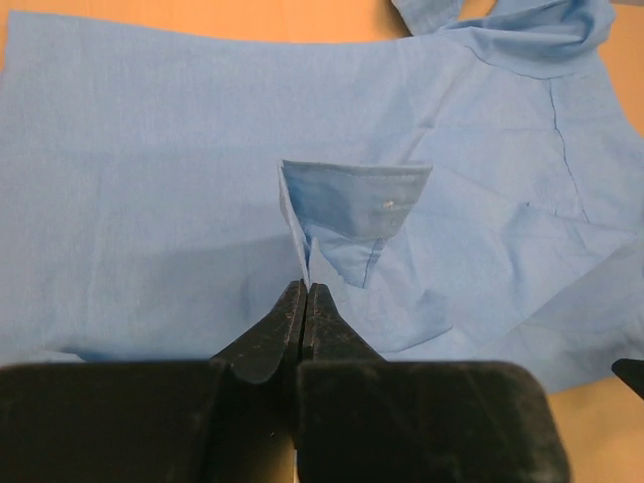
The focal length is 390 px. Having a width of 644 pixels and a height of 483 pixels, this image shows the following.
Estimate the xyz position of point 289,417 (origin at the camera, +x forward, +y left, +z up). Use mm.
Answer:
(59, 5, -26)

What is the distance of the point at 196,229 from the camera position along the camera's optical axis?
0.993ft

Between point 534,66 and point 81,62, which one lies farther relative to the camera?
point 534,66

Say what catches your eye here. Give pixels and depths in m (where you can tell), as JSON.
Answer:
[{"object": "flat shirt", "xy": [132, 181], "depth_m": 0.296}, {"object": "sleeve cuff", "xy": [354, 199]}]

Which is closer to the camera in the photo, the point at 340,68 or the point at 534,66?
the point at 340,68

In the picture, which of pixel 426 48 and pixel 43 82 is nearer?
pixel 43 82

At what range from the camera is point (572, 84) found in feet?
1.440

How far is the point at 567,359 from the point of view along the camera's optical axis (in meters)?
0.377

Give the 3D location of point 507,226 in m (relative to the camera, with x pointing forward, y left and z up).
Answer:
(0.379, -0.177, 0.020)

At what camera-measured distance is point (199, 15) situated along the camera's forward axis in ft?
1.099

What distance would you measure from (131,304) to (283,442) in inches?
9.95

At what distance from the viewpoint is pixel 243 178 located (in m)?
0.319

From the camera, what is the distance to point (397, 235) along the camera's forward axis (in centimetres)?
34.7

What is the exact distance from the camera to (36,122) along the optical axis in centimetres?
28.5

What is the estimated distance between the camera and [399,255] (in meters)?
0.344

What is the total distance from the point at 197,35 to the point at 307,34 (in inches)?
3.88

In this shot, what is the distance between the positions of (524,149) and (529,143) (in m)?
0.011

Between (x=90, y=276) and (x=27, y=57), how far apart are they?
0.558 feet
